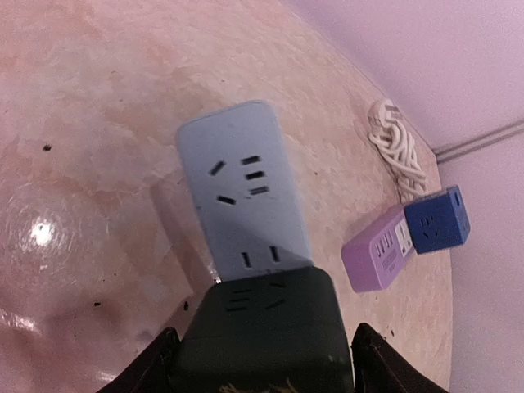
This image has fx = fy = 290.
Up or down in the image: which way must the adapter at x=377, y=253 move to reach the pale grey power strip at x=232, y=151?
A. down
B. up
B

I need to know whether the pale grey power strip at x=232, y=151 is too wide for fingers that open to 0.02 m. Is it?
A. Yes
B. No
A

in this photo, which way does the adapter at x=377, y=253 have to slide to end up at the pale grey power strip at x=232, y=151: right or left?
A. left
B. right
A

When the adapter at x=377, y=253 is moved over to the pale grey power strip at x=232, y=151, does it end up farther from the camera or closer to it?
A. closer
B. farther
A

